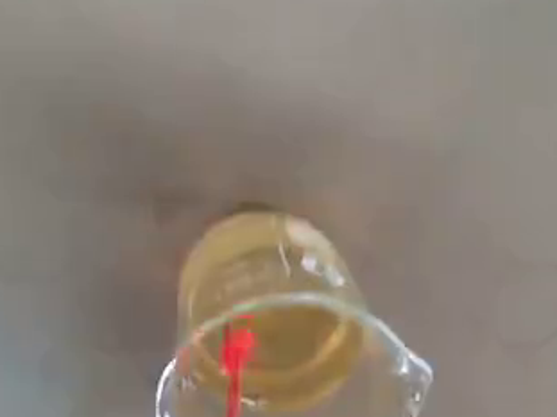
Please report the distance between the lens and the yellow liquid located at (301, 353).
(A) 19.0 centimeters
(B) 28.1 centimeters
B
